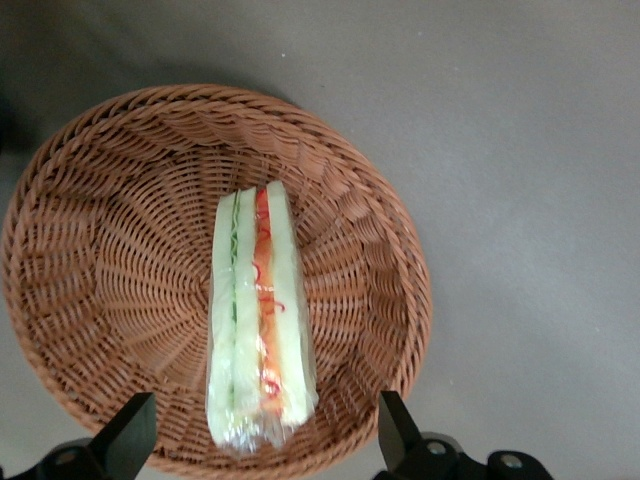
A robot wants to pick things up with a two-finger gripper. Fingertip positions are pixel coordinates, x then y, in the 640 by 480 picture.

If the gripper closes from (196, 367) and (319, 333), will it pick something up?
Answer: Yes

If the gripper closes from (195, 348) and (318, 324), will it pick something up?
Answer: Yes

